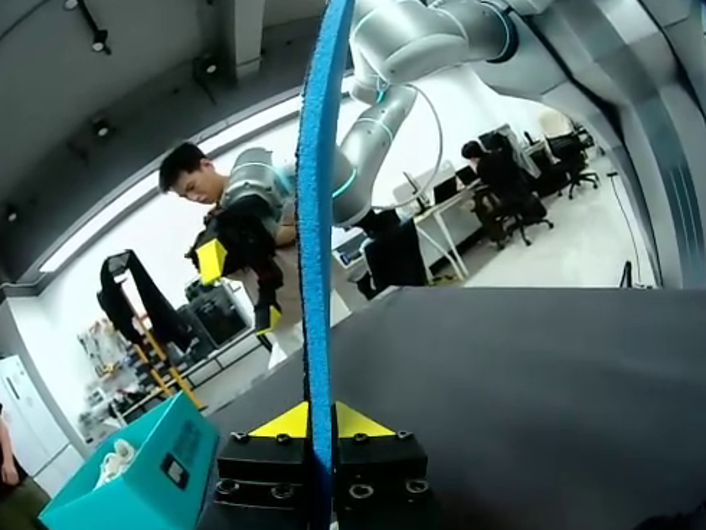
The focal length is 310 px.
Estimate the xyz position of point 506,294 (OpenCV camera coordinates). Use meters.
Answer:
(0.281, 0.049, 0.504)

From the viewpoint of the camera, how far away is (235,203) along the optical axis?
400 millimetres

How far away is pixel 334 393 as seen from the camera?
0.523m

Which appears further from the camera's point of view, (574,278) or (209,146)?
(209,146)

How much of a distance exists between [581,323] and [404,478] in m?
0.361

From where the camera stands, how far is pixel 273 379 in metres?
0.788

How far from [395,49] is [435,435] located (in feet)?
1.523

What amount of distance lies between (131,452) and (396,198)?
329.9 centimetres

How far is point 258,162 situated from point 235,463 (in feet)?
1.578

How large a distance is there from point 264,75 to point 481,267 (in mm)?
3120

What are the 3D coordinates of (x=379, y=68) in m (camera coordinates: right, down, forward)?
(0.041, -0.259, 0.340)

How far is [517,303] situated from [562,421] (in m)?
0.273

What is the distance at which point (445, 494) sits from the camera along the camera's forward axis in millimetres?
205

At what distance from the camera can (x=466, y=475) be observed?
0.215 meters

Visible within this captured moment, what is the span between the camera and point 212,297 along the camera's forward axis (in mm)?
2453

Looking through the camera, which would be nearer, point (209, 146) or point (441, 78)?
point (209, 146)

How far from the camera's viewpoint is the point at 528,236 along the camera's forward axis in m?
2.897

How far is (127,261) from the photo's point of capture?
1875mm

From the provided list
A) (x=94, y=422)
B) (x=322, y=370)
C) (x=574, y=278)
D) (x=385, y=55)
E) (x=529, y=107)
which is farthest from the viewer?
(x=529, y=107)

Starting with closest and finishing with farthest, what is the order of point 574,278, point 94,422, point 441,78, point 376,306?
point 376,306
point 574,278
point 94,422
point 441,78

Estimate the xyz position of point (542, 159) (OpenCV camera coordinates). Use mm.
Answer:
(2652, -1502, 3459)

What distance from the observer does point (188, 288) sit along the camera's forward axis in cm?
246.9

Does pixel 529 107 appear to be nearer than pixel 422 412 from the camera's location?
No
